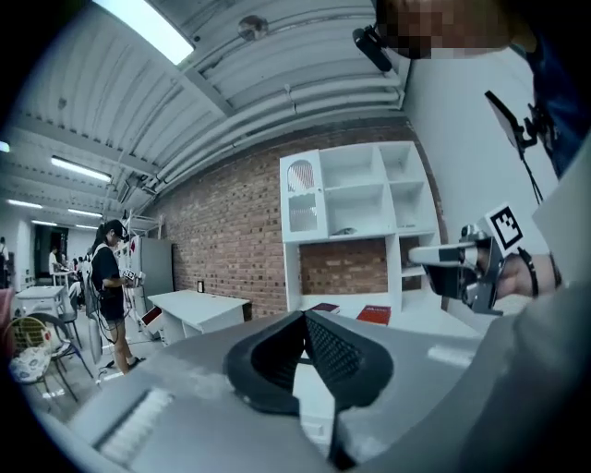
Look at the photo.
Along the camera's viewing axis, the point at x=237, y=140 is 1.37 m out.
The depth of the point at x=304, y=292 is 1.14 m.
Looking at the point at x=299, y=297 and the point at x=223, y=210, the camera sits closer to the point at x=299, y=297.
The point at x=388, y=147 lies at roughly 0.75 m from the camera.
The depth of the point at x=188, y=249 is 1.67 m.
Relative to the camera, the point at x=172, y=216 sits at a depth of 1.92 m.
